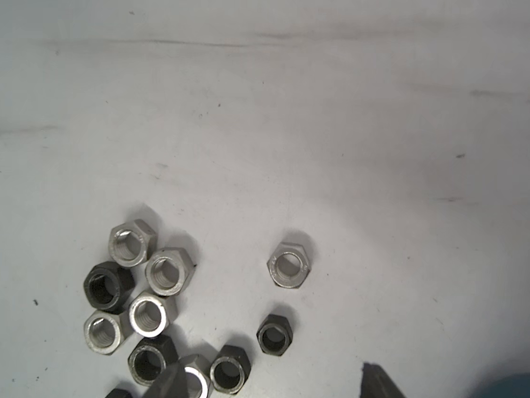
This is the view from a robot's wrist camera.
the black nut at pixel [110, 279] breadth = 25 millimeters.
